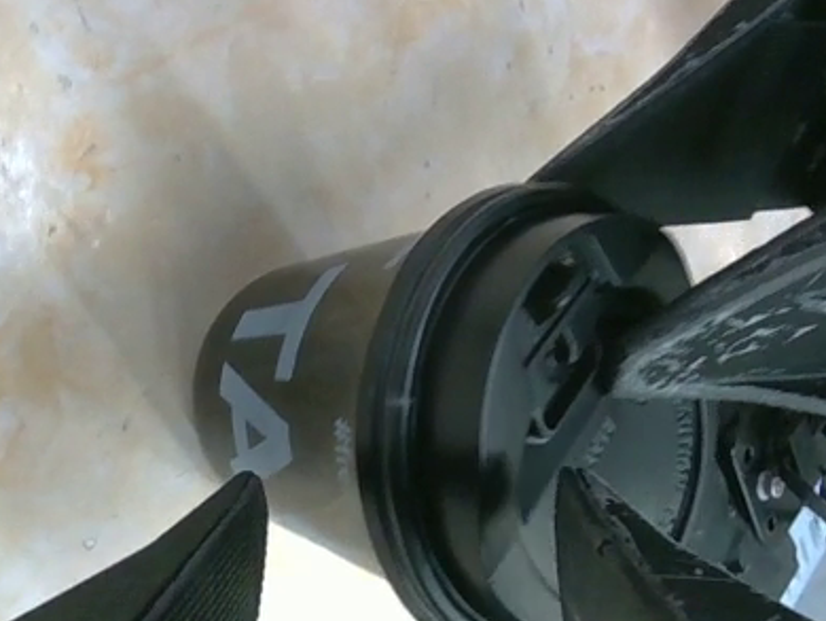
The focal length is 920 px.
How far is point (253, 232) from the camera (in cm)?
23.6
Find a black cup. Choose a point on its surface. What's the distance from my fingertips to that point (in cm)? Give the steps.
Where the fingertips would meet: at (411, 492), depth ≈ 14.9 cm
Black cup: at (405, 361), depth ≈ 14.4 cm
Forward = object depth − fingertip depth = 14.4 − 14.9 = -0.5 cm
Right of the fingertips ≈ -0.1 cm
Down from the fingertips ≈ -2.1 cm
Distance = √(forward² + right² + down²) = √((-0.5)² + (-0.1)² + (-2.1)²) = 2.2 cm
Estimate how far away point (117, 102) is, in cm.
20.9
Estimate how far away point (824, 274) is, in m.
0.158
